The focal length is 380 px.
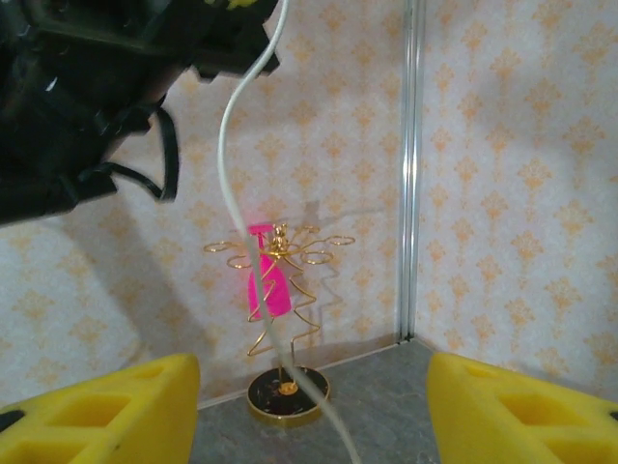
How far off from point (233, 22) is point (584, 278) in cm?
63.4

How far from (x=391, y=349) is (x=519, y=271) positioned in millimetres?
337

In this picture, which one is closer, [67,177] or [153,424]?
[153,424]

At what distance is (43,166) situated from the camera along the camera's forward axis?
0.646 feet

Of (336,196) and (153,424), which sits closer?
(153,424)

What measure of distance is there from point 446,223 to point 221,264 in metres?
0.481

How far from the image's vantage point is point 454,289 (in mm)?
815

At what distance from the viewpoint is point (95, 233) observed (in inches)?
25.22

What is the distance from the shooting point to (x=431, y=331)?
2.937 ft

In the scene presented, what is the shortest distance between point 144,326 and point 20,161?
574 mm

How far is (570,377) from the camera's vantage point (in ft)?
1.978

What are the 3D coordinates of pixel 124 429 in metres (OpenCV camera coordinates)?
(-0.030, 0.032, 0.060)

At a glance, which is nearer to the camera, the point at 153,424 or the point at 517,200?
the point at 153,424

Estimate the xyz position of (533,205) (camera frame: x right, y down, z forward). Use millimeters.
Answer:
(369, -39, 627)

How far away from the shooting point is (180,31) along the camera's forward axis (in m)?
0.126

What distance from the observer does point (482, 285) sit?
2.446 ft

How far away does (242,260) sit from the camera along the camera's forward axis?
2.492 ft

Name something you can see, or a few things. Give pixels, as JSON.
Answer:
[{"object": "gold wire stand", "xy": [289, 388]}, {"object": "white cable", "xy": [224, 130]}]
